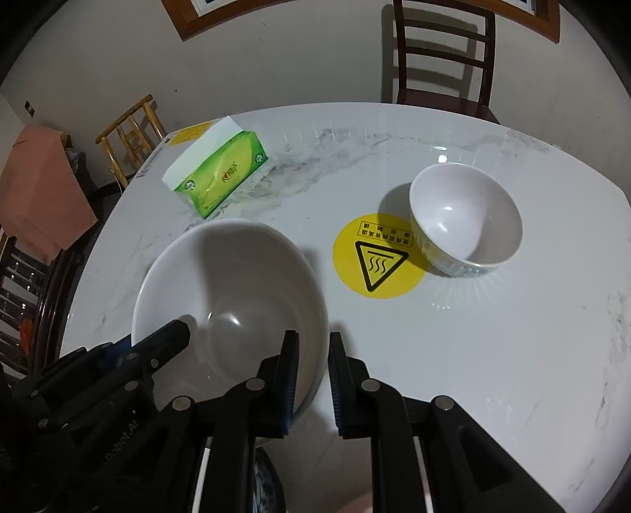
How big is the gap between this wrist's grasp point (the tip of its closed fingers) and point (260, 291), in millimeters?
48

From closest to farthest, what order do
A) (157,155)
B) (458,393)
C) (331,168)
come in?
1. (458,393)
2. (331,168)
3. (157,155)

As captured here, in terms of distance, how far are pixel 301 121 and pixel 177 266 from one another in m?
0.366

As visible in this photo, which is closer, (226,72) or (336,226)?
(336,226)

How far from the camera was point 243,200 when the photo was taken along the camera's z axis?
31.3 centimetres

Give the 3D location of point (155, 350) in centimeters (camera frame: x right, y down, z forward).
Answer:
(-8.0, 3.9, 10.1)

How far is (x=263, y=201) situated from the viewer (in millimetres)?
303

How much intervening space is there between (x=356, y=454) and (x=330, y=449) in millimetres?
23

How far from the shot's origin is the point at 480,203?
201 millimetres

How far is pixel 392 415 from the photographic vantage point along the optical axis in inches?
2.35

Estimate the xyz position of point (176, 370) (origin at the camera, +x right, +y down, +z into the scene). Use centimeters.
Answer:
(-8.4, 6.1, 12.6)

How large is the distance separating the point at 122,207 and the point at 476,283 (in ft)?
2.166

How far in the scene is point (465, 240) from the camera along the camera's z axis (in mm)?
222

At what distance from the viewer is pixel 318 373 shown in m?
0.093

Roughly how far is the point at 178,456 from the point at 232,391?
0.031 meters

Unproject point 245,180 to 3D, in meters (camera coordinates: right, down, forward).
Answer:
(-0.097, -0.137, 0.332)

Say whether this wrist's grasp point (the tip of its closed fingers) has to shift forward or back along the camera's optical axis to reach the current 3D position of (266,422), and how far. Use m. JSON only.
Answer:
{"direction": "back", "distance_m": 0.066}

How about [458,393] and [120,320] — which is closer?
[458,393]

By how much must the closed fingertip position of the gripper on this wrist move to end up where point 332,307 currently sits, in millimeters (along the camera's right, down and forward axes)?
(19, -5, 96)

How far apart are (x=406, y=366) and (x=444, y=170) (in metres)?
0.187

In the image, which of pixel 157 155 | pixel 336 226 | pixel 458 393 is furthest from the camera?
pixel 157 155

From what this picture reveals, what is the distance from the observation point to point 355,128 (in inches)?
13.12

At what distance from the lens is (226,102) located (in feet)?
2.899

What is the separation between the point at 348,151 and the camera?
312 millimetres

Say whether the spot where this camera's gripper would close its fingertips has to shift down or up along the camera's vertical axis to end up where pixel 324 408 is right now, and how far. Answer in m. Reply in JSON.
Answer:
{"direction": "down", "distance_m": 0.081}

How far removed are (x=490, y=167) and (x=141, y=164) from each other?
1.489 metres

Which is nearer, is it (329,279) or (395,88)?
(329,279)
